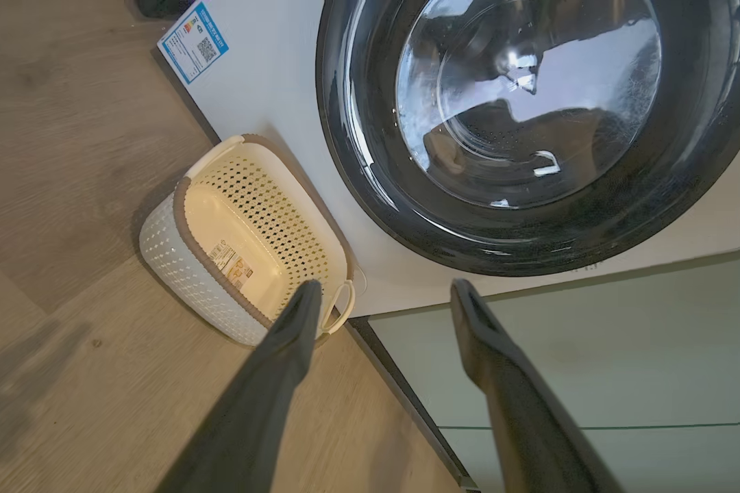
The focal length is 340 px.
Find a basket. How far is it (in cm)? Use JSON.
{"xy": [239, 238], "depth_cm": 58.5}
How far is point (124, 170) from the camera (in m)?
0.461
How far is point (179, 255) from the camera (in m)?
0.387
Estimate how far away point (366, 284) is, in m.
0.660
